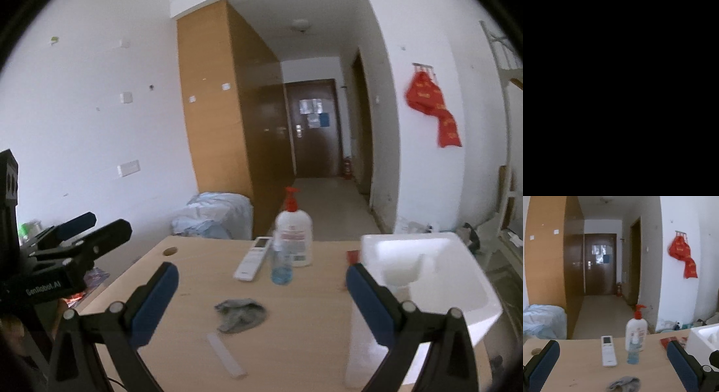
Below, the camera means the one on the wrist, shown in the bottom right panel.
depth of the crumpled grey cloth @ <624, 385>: 28.1 centimetres.
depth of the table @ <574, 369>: 36.4 centimetres.
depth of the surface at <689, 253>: 148.4 centimetres.
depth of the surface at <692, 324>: 182.0 centimetres.
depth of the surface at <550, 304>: 152.1 centimetres.
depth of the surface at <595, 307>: 302.2 centimetres.
